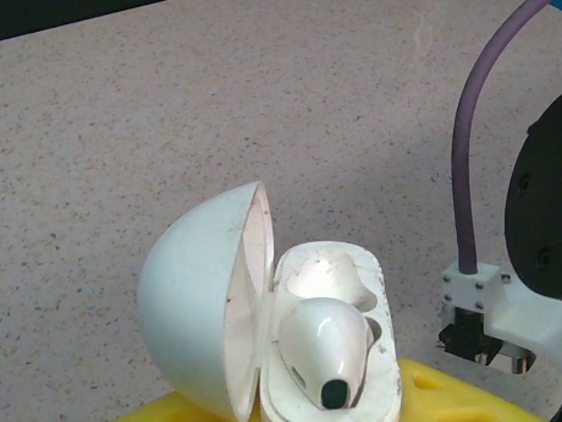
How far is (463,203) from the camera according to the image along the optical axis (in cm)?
18.1

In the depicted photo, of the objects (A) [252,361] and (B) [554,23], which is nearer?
(A) [252,361]

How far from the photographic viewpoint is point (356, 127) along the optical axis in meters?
0.438

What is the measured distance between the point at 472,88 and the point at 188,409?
16.4 cm

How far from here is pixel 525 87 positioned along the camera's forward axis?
1.618 ft

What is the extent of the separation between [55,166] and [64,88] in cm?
10.3

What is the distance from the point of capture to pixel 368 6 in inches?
23.09

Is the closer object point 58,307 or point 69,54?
point 58,307

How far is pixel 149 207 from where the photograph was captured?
1.214ft

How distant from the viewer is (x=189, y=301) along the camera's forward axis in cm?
6.7

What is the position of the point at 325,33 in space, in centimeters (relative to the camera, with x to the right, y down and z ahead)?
(5.1, -20.2, 54.1)

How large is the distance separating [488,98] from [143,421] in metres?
0.492

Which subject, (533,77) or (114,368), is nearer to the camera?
(114,368)

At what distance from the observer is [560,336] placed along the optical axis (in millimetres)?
180

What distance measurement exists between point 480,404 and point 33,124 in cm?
44.2

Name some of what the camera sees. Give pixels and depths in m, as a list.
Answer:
- open white case (208, 300): 0.066 m

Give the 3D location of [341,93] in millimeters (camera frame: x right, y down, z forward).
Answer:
(61, -117, 470)

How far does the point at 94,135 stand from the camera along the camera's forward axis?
418mm
